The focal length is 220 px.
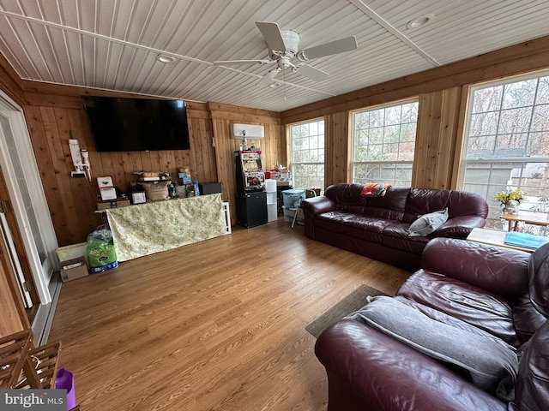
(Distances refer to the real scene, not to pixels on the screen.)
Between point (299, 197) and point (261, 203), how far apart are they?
844 mm

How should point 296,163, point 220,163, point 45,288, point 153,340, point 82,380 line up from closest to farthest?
point 82,380
point 153,340
point 45,288
point 220,163
point 296,163

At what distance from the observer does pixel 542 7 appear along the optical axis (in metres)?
1.77

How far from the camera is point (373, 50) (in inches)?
93.8

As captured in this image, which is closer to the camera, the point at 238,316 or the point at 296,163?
the point at 238,316

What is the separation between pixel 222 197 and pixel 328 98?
2.91 meters

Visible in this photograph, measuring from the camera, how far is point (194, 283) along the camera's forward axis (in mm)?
2537

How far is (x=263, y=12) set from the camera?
1.69 meters

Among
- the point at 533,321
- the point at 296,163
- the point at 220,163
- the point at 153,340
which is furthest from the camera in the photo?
the point at 296,163

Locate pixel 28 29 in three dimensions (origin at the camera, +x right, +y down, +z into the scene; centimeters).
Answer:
(-197, -142, 175)

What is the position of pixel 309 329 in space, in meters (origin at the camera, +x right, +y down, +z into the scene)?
(0.29, 1.02, 1.80)

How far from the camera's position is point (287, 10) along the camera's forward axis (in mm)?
1692

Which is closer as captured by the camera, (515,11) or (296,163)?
(515,11)

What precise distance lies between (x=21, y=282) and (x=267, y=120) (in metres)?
4.66

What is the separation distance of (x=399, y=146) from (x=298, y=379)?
3554 millimetres

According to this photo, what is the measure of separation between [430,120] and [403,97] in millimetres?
535

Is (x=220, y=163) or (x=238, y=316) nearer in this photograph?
(x=238, y=316)

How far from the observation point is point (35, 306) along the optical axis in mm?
2166

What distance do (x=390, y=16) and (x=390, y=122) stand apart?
6.74ft

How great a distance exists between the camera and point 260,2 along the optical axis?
5.21 ft

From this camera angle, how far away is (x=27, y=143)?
2768 millimetres

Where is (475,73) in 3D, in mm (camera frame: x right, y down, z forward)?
(2461, -1622, 2660)

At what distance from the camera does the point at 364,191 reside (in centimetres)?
359
